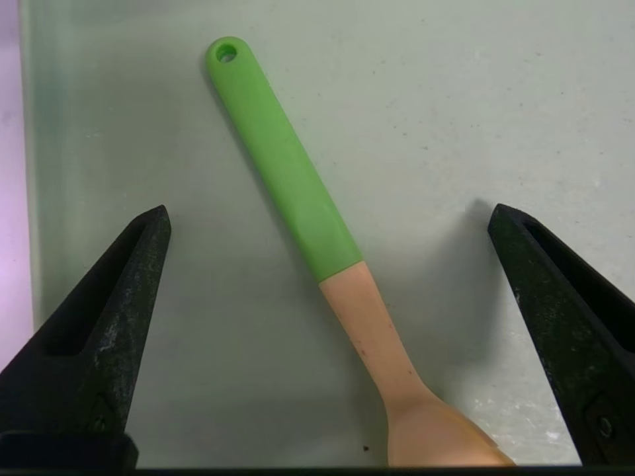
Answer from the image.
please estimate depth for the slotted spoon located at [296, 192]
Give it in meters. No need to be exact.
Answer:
About 0.11 m from the camera.
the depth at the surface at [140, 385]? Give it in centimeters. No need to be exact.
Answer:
The camera is 11 cm from the surface at [140, 385].
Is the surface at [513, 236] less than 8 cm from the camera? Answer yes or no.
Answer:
no
